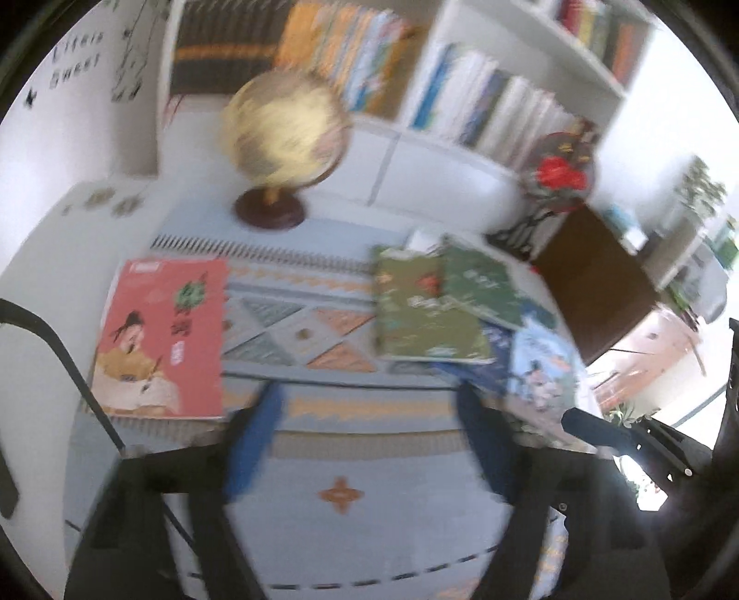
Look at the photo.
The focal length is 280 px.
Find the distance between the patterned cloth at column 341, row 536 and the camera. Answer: 207mm
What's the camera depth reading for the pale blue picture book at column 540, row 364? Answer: 406mm
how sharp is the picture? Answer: it's fairly soft and blurry, with bright washed-out areas.
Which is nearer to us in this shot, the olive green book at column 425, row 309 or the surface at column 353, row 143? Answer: the olive green book at column 425, row 309
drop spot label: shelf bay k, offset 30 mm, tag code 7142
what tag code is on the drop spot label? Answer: 7142
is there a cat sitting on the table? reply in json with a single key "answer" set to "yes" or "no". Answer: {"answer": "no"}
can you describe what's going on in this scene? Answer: a table covered with a patterned cloth has a red book on the left, a pile of green and blue books on the right, and a globe at the back. behind it are white shelves packed with books, and there are some plants off to the right. dark gripper parts show along the bottom of the view.
